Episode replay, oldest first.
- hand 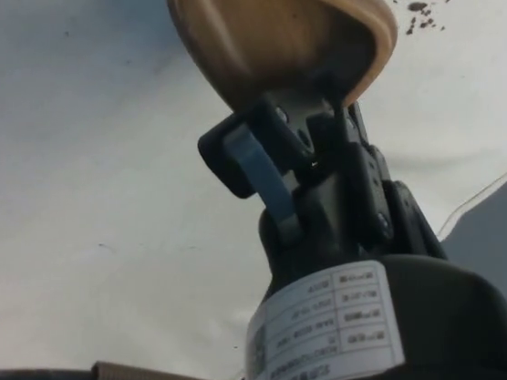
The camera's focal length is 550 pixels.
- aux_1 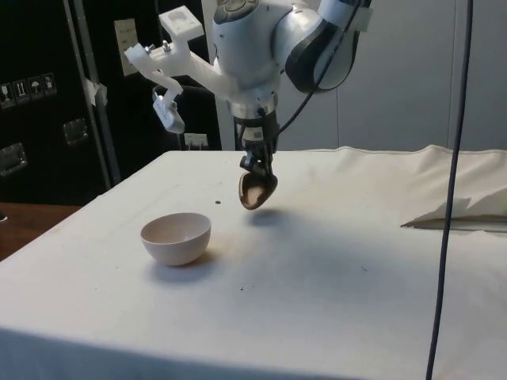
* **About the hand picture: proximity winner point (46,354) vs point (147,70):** Point (147,70)
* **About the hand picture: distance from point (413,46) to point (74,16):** 217 mm
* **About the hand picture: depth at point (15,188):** 322 mm
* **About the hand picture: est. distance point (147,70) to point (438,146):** 285 mm
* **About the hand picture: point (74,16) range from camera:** 255 mm
